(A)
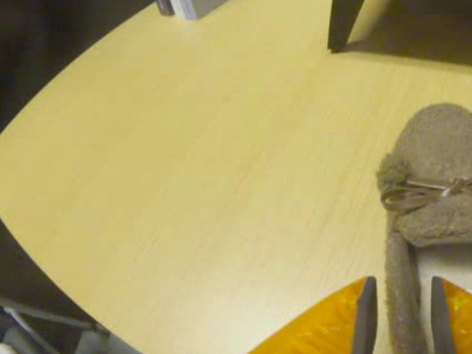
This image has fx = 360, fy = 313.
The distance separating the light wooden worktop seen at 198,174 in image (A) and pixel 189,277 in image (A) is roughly 4.0 inches.
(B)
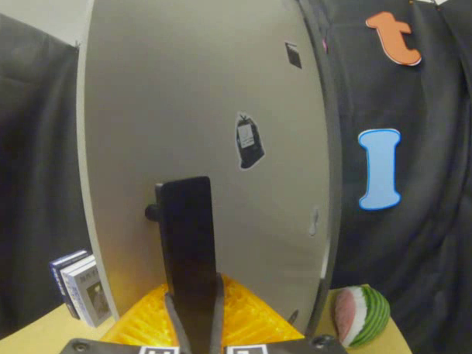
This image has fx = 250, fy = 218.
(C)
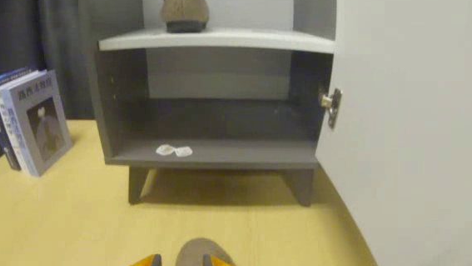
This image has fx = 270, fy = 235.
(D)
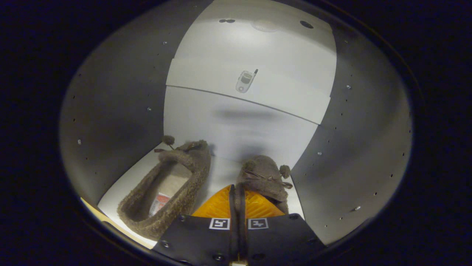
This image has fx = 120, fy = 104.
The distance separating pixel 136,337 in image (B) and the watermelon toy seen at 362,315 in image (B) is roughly 26.4 inches.
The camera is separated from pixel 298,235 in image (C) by 16.2 inches.
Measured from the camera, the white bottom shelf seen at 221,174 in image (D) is 8.9 inches away.
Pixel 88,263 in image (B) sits 24.3 inches from the camera.
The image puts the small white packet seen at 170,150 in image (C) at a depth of 16.4 inches.
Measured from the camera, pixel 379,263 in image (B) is 31.3 inches away.
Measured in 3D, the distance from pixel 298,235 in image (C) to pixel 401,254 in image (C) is 9.1 inches.
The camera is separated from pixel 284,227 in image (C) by 16.9 inches.
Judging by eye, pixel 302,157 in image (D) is 9.8 inches from the camera.
